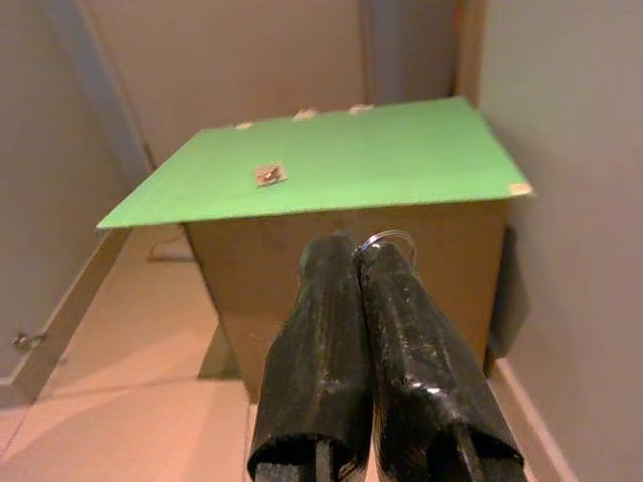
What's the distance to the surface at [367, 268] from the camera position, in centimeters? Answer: 8.2
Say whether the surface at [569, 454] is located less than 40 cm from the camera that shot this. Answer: No.
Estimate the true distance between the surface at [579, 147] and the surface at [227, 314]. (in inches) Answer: 23.4
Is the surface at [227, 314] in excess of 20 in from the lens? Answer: Yes.
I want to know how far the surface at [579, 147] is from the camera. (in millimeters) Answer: 490
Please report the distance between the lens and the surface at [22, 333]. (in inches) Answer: 39.4
